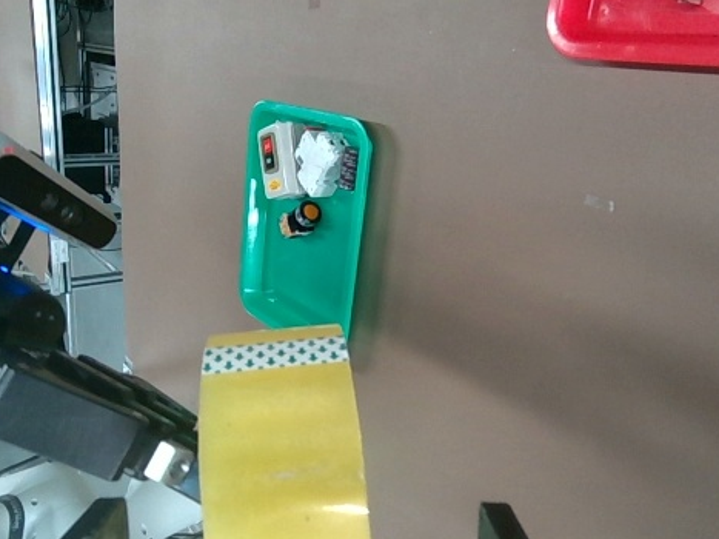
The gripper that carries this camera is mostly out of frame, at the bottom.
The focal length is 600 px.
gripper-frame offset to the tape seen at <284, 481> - 0.8 cm left; 0.4 cm up; 1.2 cm forward
